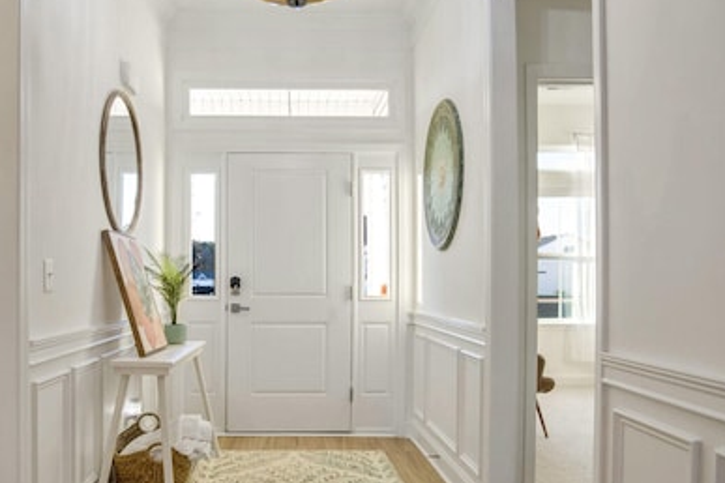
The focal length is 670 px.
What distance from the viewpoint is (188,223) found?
469 cm

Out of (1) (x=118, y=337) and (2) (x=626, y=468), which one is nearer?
(2) (x=626, y=468)

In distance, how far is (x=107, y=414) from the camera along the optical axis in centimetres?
307

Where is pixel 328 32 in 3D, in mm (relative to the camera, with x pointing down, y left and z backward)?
(-1501, 256, -4853)

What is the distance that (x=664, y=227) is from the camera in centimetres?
167

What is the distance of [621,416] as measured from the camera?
1849 mm

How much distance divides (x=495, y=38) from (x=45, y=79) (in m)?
1.91

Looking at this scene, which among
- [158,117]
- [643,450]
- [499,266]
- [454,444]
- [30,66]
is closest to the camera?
[643,450]

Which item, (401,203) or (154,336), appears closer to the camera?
(154,336)

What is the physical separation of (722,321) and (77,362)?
7.56 feet

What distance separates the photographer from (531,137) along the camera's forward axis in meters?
3.17

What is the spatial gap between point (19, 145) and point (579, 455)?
3.71 meters

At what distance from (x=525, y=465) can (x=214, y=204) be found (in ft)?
8.99

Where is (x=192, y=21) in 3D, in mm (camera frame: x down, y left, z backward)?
(-1581, 1234, -4749)

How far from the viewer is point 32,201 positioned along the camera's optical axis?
86.9 inches

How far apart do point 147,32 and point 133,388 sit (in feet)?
7.18

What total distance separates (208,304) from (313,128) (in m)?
1.47

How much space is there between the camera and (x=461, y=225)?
3.56m

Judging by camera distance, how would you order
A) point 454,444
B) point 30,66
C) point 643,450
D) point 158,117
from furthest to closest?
point 158,117
point 454,444
point 30,66
point 643,450

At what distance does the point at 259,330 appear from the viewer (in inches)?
185

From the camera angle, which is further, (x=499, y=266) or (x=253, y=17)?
(x=253, y=17)

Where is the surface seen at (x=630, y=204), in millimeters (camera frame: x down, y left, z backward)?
(-93, -694, -1829)

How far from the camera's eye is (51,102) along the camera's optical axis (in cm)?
243
